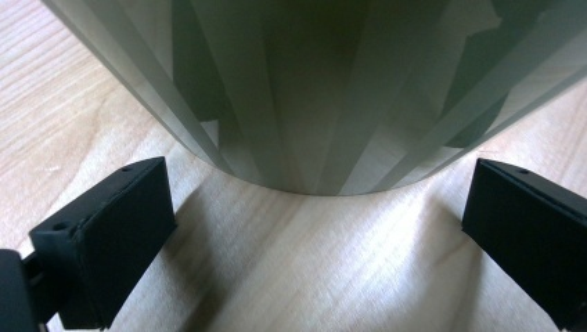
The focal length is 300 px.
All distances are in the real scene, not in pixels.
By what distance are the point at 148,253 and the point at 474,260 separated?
9.2cm

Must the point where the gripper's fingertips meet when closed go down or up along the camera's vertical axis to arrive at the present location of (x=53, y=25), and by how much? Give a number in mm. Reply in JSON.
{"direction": "up", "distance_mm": 69}

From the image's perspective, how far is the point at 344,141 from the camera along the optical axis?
6.6 cm

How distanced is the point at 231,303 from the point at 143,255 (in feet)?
0.097

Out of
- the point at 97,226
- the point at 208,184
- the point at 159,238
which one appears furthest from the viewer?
the point at 208,184

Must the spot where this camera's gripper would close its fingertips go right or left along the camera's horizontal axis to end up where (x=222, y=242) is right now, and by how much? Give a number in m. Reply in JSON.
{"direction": "left", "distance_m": 0.032}

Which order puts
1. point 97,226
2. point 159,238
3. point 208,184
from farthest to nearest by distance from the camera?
point 208,184 > point 159,238 > point 97,226

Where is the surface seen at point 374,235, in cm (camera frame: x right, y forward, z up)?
(2.5, 9.3, -2.2)

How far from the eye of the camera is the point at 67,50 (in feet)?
0.411

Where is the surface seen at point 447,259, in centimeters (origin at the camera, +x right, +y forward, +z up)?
(4.7, 9.0, -2.8)

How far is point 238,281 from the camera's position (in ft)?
0.289

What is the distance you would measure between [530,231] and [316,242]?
0.053 meters

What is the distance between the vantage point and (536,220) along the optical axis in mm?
64

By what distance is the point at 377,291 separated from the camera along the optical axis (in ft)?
0.284

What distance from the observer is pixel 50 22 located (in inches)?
5.20

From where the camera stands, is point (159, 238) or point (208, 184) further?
point (208, 184)

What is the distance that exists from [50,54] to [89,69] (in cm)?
2.1

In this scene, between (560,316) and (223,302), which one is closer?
(560,316)

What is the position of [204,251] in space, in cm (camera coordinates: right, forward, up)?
(-2.7, 9.2, -2.6)

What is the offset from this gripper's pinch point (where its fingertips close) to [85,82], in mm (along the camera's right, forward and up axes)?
(-92, 5, 41)

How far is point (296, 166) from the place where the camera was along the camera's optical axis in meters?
0.079

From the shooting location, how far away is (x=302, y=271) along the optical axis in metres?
0.089

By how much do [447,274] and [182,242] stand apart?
8.1 cm

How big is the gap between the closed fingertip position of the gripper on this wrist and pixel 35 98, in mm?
114

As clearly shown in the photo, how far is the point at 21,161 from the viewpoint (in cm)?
10.4

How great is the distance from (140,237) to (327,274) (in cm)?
5.2
